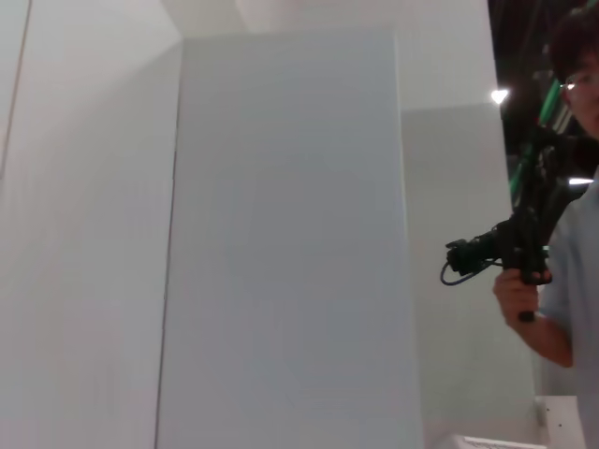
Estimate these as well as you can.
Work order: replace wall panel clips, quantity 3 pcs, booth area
**Which is the more faraway one, the spot at pixel (49, 193) or the spot at pixel (287, 276)?**
spot at pixel (287, 276)

**The spot at pixel (329, 281) or the spot at pixel (495, 187), farther from camera?**
spot at pixel (495, 187)

**What distance is the spot at pixel (286, 44) from the camera at (centimetres)? Digits only.**
101.7

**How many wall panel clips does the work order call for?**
The work order calls for 3 pcs of wall panel clips.

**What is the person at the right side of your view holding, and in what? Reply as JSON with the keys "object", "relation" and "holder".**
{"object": "black handheld device", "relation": "in", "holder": "the person's hand"}

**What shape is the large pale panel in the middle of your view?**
A tall rectangle

**Estimate the camera's range to the spot at pixel (147, 297). (in centimetres) Digits only.**
82.4

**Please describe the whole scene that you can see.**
Most of the view is filled by tall, plain white and pale grey panels. At the right edge, a partly visible person with glasses and a light-coloured top holds up a black device, with a dark background and a bright light behind.

